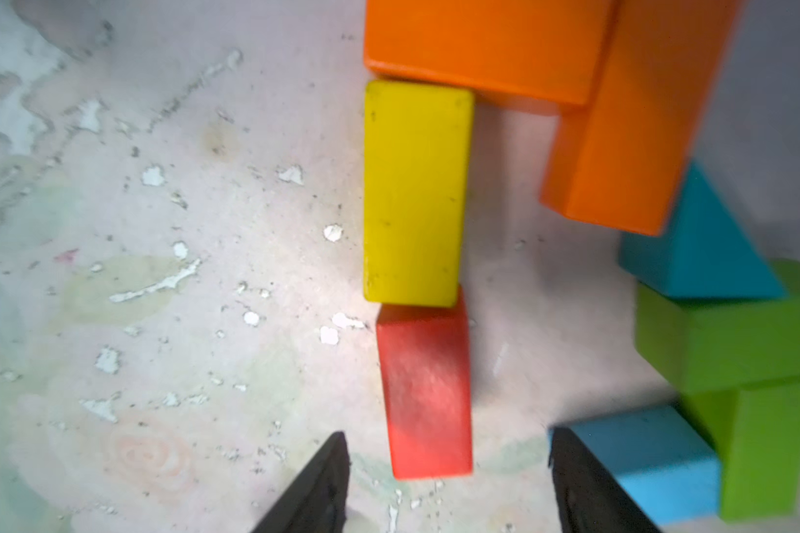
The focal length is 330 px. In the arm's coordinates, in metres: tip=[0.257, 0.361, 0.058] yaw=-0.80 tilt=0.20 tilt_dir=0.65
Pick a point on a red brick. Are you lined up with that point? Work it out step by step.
Red brick: at (426, 389)
Going straight down, the gripper lands at: (441, 401)
Offset right in the image ≈ -0.005 m
Offset up in the image ≈ 0.005 m
Image right, in the arm's axes = (cos(yaw), sin(yaw)) = (cos(-0.80), sin(-0.80)) = (0.697, -0.717)
Image up, in the arm's axes = (-sin(yaw), cos(yaw)) = (0.717, 0.697)
Move = offset right × image right + offset up × image up = -0.005 × (0.697, -0.717) + 0.005 × (0.717, 0.697) = (0.000, 0.007) m
New position = tip + move = (0.257, 0.361) + (0.000, 0.007) = (0.257, 0.368) m
Length of the move = √(0.000² + 0.007²) = 0.007 m
Lined up (within 0.02 m)? 0.007 < 0.02, so yes
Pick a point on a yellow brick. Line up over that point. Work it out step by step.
Yellow brick: at (417, 191)
Going straight down, the gripper lands at: (441, 401)
Offset right in the image ≈ -0.008 m
Offset up in the image ≈ 0.065 m
Image right, in the arm's axes = (cos(yaw), sin(yaw)) = (cos(-0.80), sin(-0.80)) = (0.697, -0.717)
Image up, in the arm's axes = (-sin(yaw), cos(yaw)) = (0.717, 0.697)
Move = offset right × image right + offset up × image up = -0.008 × (0.697, -0.717) + 0.065 × (0.717, 0.697) = (0.041, 0.051) m
New position = tip + move = (0.257, 0.361) + (0.041, 0.051) = (0.298, 0.412) m
Length of the move = √(0.041² + 0.051²) = 0.065 m
Lined up before moving (within 0.02 m)? 0.065 ≥ 0.02, so no
